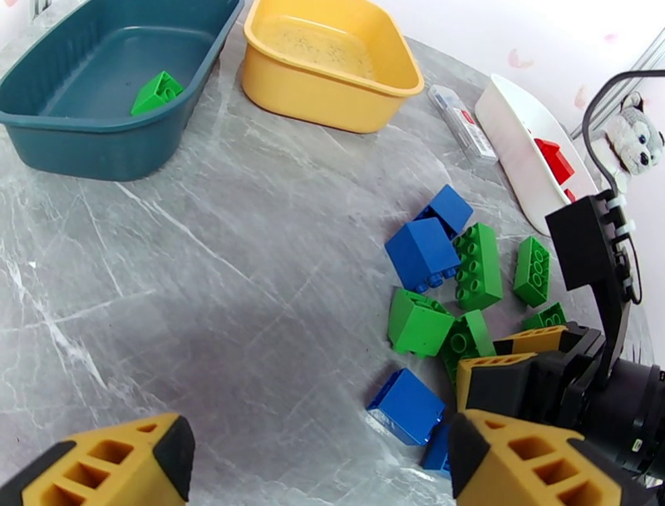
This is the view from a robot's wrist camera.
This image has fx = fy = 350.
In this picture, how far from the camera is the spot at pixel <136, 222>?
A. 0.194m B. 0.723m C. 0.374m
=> A.
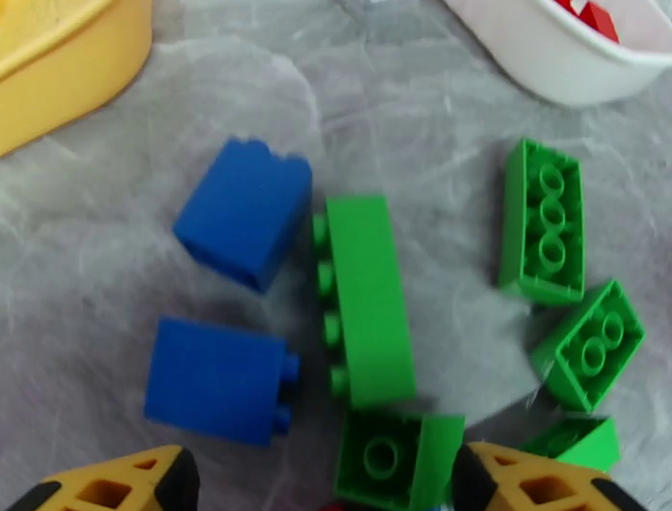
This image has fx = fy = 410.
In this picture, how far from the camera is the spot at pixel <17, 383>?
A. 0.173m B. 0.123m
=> B.
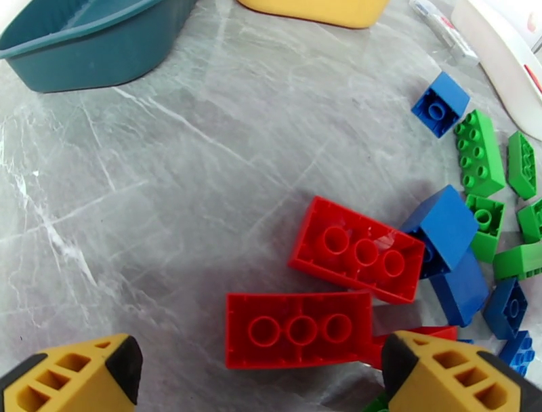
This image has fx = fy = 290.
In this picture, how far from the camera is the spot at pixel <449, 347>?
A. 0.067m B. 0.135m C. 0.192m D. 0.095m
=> A.
